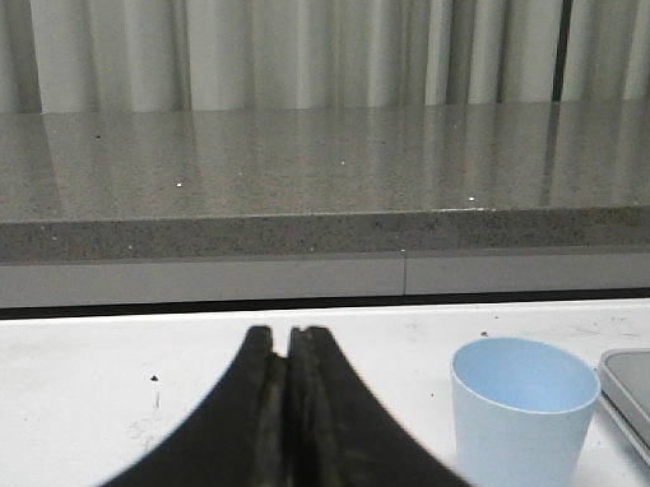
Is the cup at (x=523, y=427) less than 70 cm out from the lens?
yep
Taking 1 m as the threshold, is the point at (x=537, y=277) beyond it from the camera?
nope
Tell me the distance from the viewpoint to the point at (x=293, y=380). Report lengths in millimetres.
114
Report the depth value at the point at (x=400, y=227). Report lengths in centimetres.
57.2
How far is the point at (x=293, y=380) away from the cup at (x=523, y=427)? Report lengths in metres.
0.241
